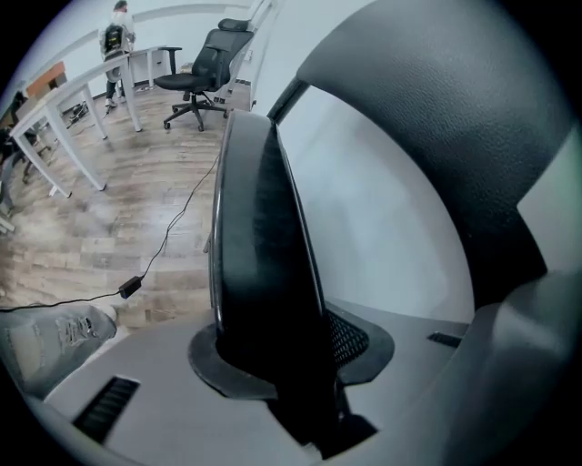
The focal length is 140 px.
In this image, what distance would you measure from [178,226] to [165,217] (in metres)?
0.106

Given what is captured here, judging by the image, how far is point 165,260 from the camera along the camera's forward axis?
590mm

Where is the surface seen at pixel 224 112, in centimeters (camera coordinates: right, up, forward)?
(-69.6, 125.9, 109.2)

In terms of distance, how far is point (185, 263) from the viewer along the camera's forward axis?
625mm

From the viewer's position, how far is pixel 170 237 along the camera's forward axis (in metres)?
0.638

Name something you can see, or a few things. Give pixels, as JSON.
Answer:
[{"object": "backrest", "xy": [437, 119]}, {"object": "seat", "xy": [195, 82]}]

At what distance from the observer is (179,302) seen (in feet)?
1.792

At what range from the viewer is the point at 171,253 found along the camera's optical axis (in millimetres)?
613

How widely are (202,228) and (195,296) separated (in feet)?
1.232

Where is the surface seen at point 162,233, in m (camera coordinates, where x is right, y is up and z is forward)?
(-0.736, -0.010, 0.623)

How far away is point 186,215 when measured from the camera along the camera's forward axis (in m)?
0.713

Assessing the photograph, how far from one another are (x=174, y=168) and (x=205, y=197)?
14.81 inches

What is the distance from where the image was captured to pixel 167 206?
2.232ft

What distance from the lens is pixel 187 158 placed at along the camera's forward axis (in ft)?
2.738
